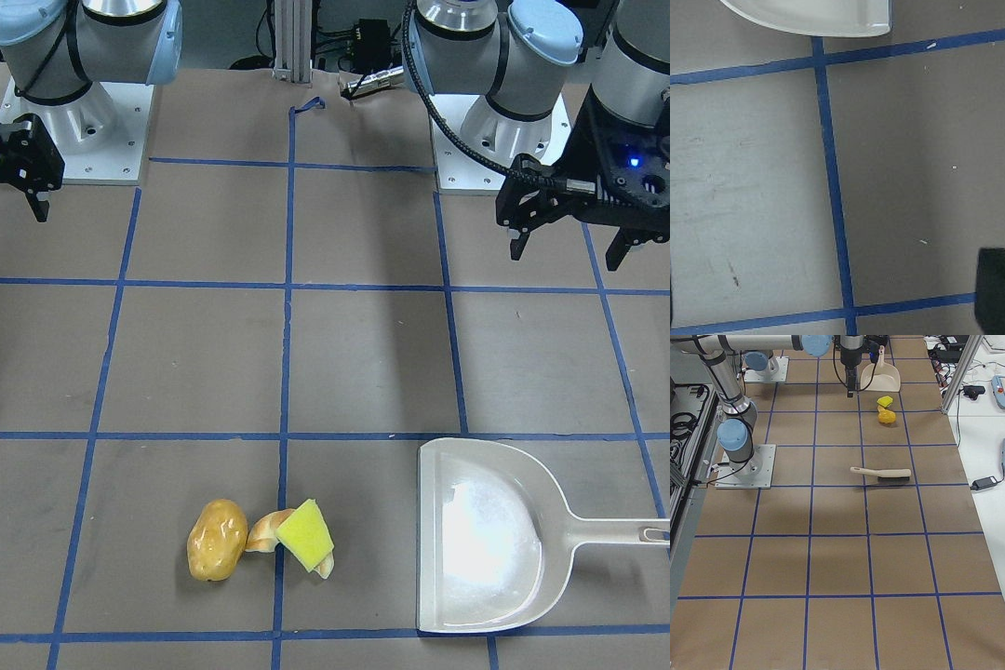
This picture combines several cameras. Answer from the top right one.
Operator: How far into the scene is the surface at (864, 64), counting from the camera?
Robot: approx. 458 millimetres
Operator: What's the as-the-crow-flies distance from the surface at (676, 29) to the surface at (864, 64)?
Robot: approx. 165 millimetres
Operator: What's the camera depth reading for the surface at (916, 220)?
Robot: approx. 494 millimetres
